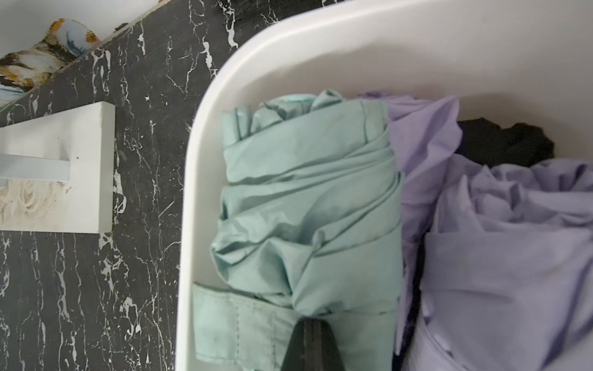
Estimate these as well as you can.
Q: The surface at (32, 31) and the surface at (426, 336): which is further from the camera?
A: The surface at (32, 31)
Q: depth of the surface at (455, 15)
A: 8.0 centimetres
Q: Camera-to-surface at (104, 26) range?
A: 39.3 centimetres
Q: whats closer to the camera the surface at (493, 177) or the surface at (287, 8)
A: The surface at (493, 177)
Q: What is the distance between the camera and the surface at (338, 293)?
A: 8.6 centimetres
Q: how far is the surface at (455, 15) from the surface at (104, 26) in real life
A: 46.9 centimetres
